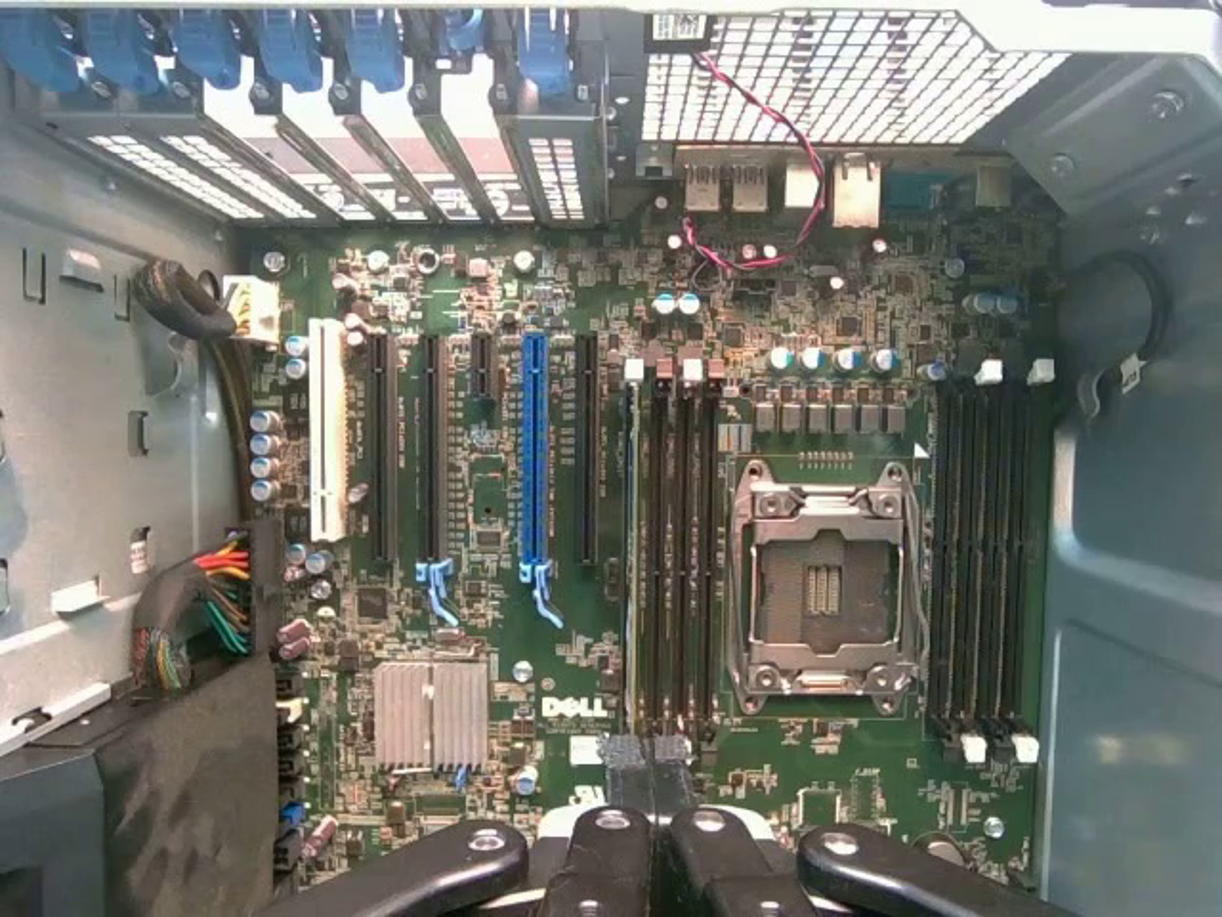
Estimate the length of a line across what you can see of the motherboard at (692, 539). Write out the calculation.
Physical size ≈ 30.9 cm
Edge pixels: (288, 541), (1044, 539)
Apparent size = √((1044 − 288)² + (541 − 539)²) = 756 px
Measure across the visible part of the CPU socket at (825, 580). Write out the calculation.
Physical size ≈ 8.5 cm
Edge pixels: (825, 486), (825, 694)
Apparent size = 694 − 486 = 208 px
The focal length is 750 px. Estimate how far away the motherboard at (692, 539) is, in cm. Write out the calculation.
Distance = focal length × physical size ÷ apparent size = 750 × 30.9 ÷ 756 = 30.7 cm
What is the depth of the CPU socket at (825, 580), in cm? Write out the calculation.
Distance = focal length × physical size ÷ apparent size = 750 × 8.5 ÷ 208 = 30.6 cm
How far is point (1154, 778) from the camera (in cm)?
24.6
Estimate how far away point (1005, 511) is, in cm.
30.3
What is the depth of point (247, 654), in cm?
28.4
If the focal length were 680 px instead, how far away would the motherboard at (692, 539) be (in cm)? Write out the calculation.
Distance = focal length × physical size ÷ apparent size = 680 × 30.9 ÷ 756 = 27.8 cm
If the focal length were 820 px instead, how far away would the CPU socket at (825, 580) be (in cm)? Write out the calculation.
Distance = focal length × physical size ÷ apparent size = 820 × 8.5 ÷ 208 = 33.5 cm
